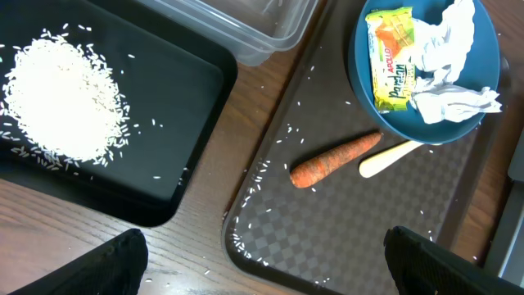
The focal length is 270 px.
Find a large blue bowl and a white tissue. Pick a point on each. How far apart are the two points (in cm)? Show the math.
Large blue bowl: pixel (479, 74), depth ≈ 33.5 cm
White tissue: pixel (452, 103), depth ≈ 32.0 cm
Offset in the image plane ≈ 6.0 cm
Depth offset = 33.5 - 32.0 = 1.5 cm
Straight-line distance = √(offset in the image plane² + depth offset²) = √(6.0² + 1.5²) = 6.2 cm
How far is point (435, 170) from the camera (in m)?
0.364
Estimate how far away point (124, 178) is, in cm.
27.3
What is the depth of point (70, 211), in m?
0.264
